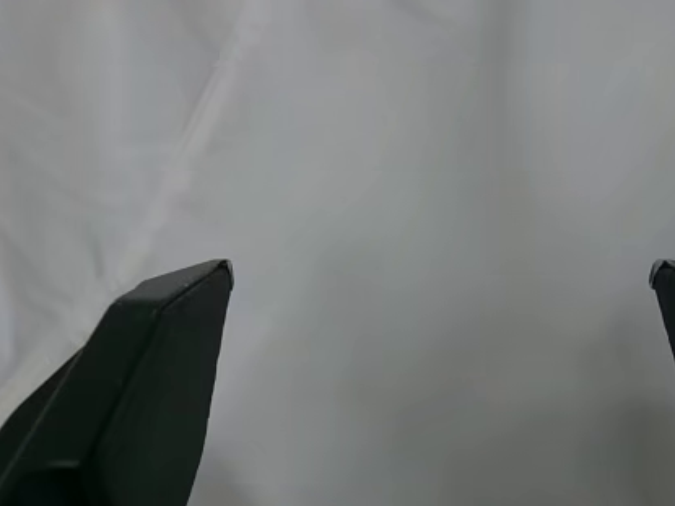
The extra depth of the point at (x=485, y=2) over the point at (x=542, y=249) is 4.3 cm.
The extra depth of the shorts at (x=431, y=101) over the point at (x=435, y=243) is 2.3 cm.
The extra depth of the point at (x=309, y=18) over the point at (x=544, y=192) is 4.6 cm.
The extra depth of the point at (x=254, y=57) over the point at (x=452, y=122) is 2.8 cm.
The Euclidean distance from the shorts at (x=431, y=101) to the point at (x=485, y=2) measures 3.7 cm.
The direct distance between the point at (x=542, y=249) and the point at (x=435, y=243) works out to 2.3 cm.
